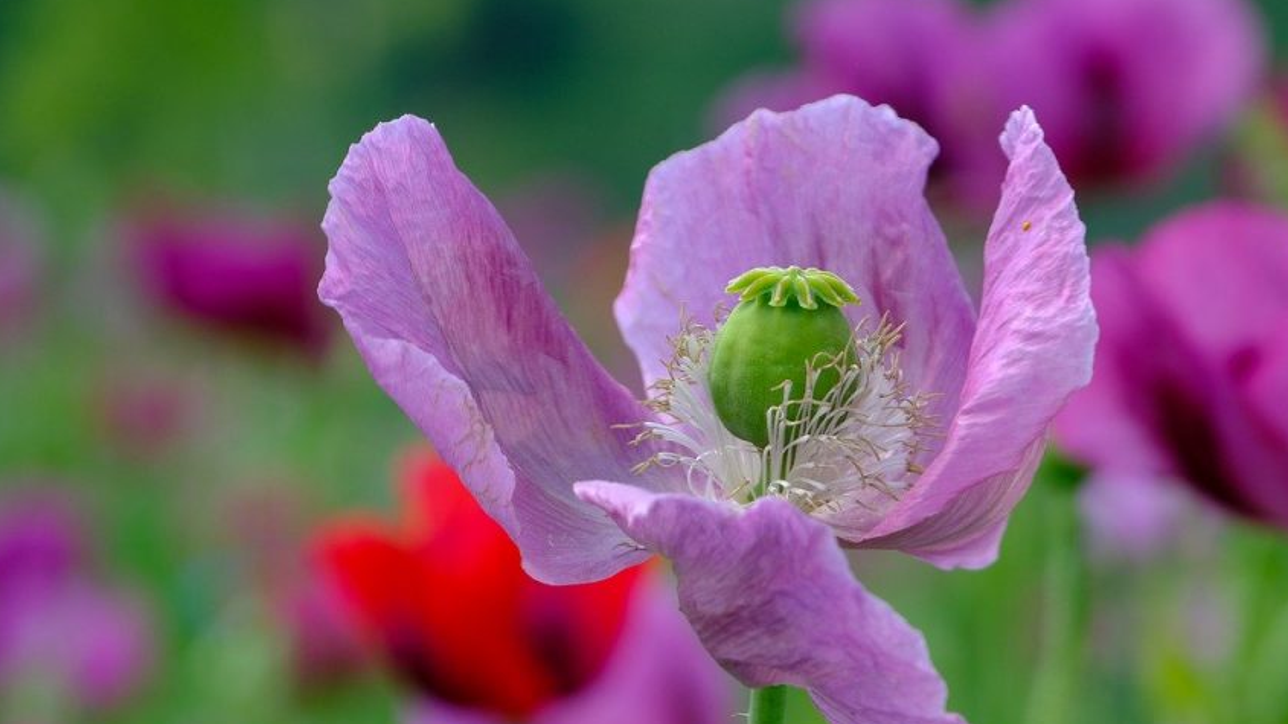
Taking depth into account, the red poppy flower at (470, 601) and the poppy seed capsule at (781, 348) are 18 cm apart.
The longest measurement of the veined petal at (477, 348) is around 6 cm.
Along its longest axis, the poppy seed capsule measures 2 cm.
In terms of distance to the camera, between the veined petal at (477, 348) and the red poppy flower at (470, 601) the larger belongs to the red poppy flower.
